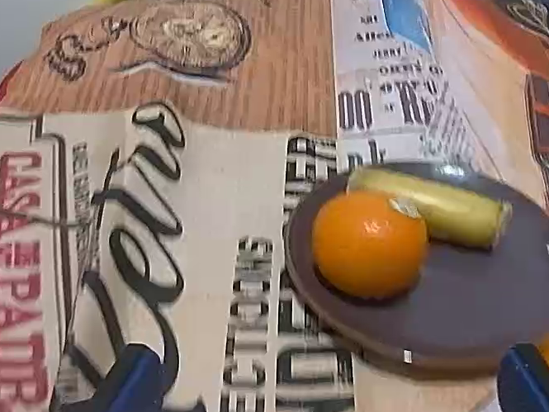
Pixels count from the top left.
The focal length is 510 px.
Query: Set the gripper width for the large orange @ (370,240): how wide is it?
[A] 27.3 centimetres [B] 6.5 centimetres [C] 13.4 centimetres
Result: B
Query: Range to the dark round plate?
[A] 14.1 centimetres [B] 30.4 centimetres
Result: B
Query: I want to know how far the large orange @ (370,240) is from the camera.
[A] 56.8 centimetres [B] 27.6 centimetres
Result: B
